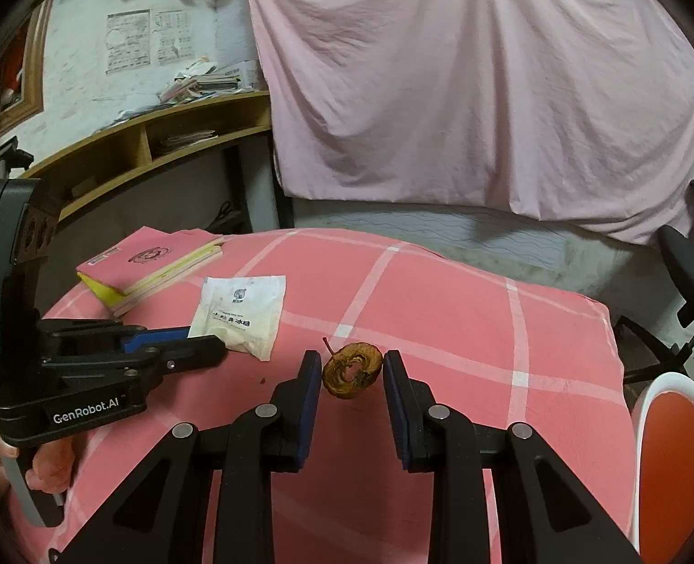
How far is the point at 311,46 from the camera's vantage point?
684 millimetres

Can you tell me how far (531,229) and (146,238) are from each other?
98.8 centimetres

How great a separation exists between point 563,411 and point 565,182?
802 mm

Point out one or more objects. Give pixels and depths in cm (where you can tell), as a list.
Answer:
- browned apple core (351, 370): 12.6 cm
- white-rimmed orange bin (673, 473)
- wooden shelf (137, 137): 48.3 cm

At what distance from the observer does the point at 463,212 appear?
0.841 m

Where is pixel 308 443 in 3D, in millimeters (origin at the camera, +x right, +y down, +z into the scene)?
(-12, 50, 76)

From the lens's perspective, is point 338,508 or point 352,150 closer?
point 338,508

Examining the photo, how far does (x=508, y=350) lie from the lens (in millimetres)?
136

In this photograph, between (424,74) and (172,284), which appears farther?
(424,74)

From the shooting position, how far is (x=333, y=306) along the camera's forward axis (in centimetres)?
18.3

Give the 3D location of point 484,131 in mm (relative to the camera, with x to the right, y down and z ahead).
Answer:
(381, -420, 629)

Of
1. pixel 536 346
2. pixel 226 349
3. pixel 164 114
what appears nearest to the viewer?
pixel 536 346

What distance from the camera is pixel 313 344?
0.526ft

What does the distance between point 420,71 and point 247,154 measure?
0.804m

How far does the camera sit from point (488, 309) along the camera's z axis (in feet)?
0.544

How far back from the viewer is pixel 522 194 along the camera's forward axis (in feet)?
2.152

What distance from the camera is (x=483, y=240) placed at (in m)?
0.861

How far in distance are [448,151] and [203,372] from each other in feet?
2.716
